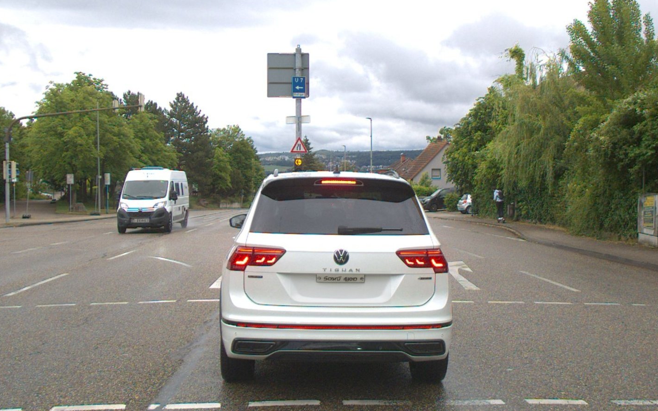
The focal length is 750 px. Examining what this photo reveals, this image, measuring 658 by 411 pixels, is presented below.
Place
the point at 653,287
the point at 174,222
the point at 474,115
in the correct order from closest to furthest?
the point at 653,287
the point at 174,222
the point at 474,115

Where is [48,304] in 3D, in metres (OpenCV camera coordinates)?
(-3.95, 1.32, 10.57)

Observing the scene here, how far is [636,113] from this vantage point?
20.7 meters

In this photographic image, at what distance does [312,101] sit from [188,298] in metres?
25.1

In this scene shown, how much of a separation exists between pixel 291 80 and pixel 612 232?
16381 mm

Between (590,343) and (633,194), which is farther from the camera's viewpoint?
(633,194)

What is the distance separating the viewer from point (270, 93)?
3549cm

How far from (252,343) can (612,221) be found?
68.5ft

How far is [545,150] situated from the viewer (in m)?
32.3

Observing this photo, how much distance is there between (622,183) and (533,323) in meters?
15.4

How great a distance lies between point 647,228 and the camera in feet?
69.1

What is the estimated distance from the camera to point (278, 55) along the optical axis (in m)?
35.4

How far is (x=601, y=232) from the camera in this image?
2439cm

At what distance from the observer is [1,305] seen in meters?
10.5

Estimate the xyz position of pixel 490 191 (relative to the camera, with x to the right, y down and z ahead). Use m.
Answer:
(9.55, -0.76, 44.18)

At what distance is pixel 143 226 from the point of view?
29956 millimetres

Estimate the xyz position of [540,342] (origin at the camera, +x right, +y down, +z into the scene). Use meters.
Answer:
(2.18, 1.34, 7.73)

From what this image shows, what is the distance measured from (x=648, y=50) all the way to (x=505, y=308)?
1679 centimetres

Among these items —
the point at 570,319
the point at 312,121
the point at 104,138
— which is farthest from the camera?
the point at 104,138

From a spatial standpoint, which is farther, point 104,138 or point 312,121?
point 104,138

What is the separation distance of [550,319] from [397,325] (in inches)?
189

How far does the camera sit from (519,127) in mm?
33360
